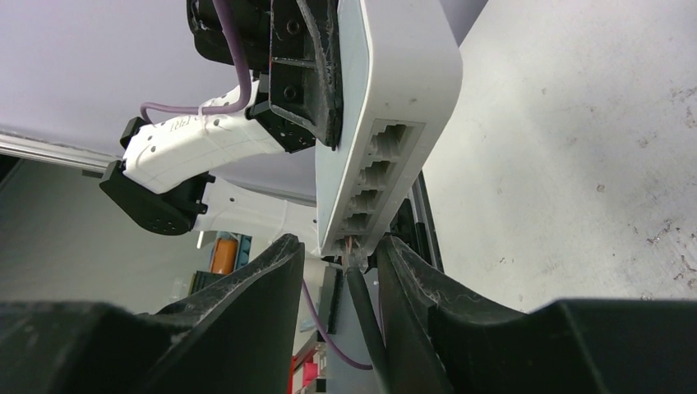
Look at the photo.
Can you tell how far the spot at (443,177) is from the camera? Approx. 0.555 m
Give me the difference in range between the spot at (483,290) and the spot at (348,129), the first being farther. Approx. 0.317 m
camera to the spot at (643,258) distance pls Approx. 0.262 m
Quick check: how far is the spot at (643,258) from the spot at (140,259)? Approx. 3.127 m
